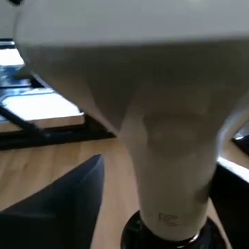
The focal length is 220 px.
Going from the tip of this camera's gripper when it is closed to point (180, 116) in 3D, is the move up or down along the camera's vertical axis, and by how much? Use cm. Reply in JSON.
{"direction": "up", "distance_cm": 2.1}

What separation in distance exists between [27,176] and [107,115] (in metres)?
0.49

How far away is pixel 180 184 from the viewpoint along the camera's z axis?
0.08 metres

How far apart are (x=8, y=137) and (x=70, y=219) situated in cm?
64.4

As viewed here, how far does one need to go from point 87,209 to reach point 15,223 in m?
0.04

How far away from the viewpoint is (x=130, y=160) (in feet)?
1.75

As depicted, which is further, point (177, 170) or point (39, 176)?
point (39, 176)

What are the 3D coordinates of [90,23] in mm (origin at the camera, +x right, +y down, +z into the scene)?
(-8, -24, 54)

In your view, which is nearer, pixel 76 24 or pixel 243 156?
pixel 76 24

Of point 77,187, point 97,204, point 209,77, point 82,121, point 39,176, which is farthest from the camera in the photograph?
point 82,121

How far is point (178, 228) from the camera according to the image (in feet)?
0.31

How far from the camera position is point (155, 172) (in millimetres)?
82

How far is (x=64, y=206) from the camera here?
0.06 metres

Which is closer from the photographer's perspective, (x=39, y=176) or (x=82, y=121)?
(x=39, y=176)

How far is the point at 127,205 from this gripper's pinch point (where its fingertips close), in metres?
0.33

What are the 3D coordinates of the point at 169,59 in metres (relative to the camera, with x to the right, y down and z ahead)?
(0.010, -0.014, 0.049)

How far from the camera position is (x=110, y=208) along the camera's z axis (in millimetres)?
406

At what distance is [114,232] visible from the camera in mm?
359

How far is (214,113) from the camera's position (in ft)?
0.20

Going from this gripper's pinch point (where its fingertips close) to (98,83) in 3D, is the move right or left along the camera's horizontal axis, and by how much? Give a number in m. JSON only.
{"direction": "left", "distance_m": 0.022}

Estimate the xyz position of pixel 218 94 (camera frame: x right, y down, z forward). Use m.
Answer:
(0.023, -0.007, 0.055)

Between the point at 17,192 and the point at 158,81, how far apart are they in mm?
483

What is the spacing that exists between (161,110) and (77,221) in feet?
0.14

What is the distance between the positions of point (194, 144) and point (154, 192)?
29 millimetres

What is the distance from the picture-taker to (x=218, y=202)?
91 millimetres

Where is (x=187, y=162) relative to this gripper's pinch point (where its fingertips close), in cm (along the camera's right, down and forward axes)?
(0.6, -0.6, -3.3)

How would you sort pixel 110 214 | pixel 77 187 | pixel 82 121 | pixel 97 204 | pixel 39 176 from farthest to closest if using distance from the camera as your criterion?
pixel 82 121
pixel 39 176
pixel 110 214
pixel 97 204
pixel 77 187
